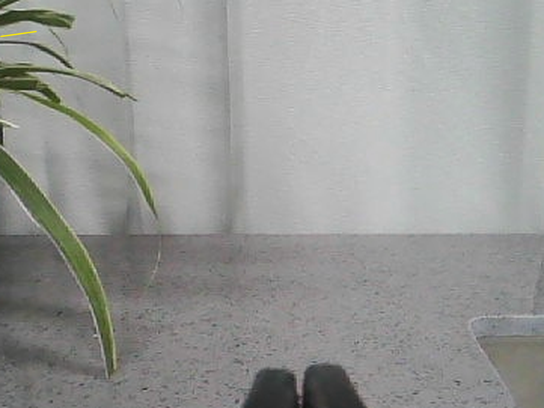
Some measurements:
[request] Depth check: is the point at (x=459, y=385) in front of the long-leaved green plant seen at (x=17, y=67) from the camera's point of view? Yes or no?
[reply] yes
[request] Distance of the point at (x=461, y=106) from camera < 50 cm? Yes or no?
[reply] no
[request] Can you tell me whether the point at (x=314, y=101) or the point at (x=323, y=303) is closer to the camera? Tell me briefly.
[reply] Going with the point at (x=323, y=303).
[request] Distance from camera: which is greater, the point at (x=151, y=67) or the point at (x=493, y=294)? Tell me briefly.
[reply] The point at (x=151, y=67) is further.
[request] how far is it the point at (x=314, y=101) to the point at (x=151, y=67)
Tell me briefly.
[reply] They're about 13.8 cm apart.
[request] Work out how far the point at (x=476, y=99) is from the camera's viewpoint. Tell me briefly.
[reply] 63.1 cm.
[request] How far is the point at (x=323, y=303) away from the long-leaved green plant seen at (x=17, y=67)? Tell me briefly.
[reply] About 25.3 cm apart.
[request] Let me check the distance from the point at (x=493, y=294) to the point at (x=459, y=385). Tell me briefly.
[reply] roughly 14.1 cm
